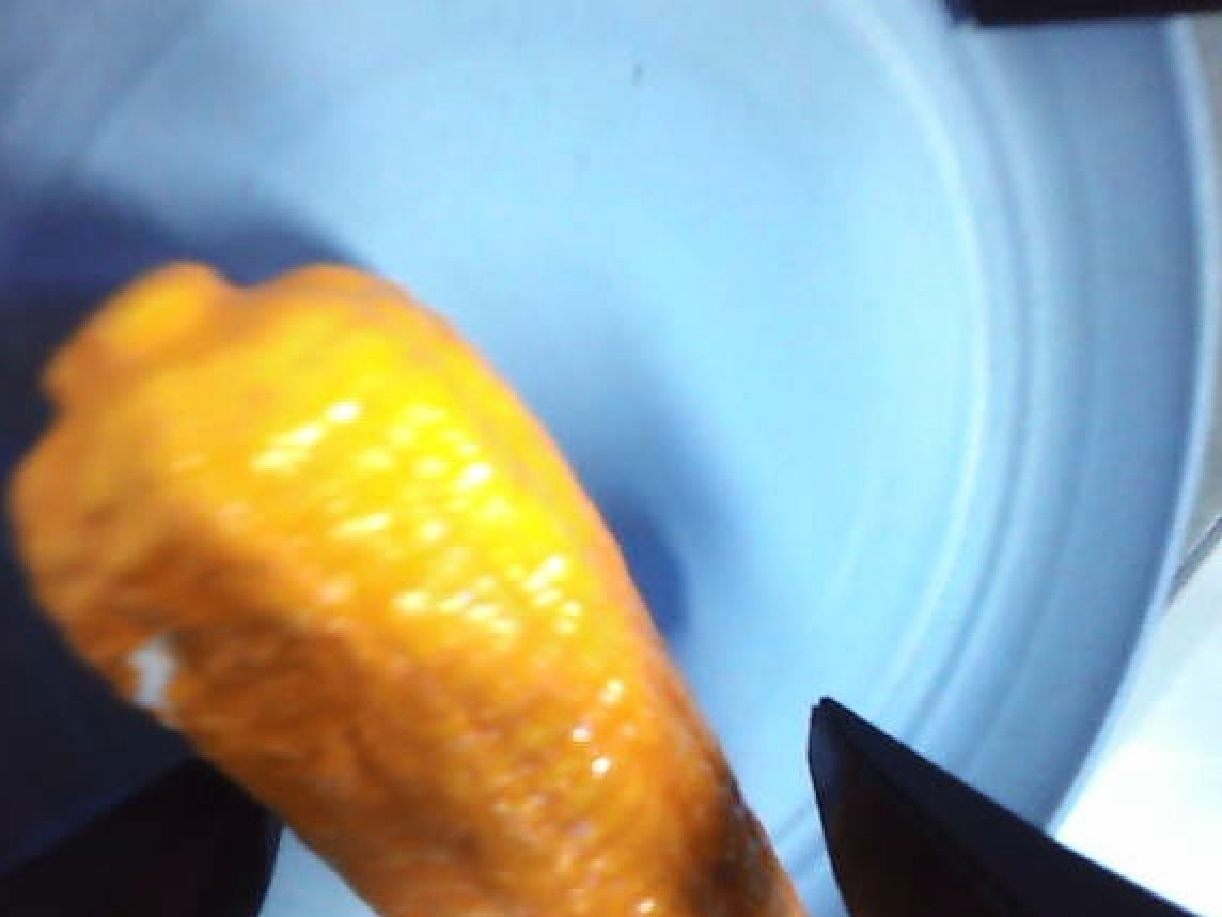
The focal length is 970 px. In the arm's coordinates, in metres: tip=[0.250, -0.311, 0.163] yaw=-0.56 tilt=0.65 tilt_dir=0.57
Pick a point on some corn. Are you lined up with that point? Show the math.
Corn: at (387, 625)
Where the gripper would land if lowered vertically: (562, 730)
Offset right in the picture: about -0.027 m
Offset up in the picture: about 0.010 m
Picture right, in the arm's axes = (cos(yaw), sin(yaw)) = (cos(-0.56), sin(-0.56)) = (0.847, -0.531)
Picture up, in the arm's axes = (-sin(yaw), cos(yaw)) = (0.531, 0.847)
Move = offset right * picture right + offset up * picture up = -0.027 * (0.847, -0.531) + 0.010 * (0.531, 0.847) = (-0.018, 0.023) m
Target = tip + move = (0.250, -0.311) + (-0.018, 0.023) = (0.232, -0.288) m
Length of the move = sqrt((-0.018)^2 + 0.023^2) = 0.029 m
Lined up (within 0.02 m)? 0.029 >= 0.02, so no
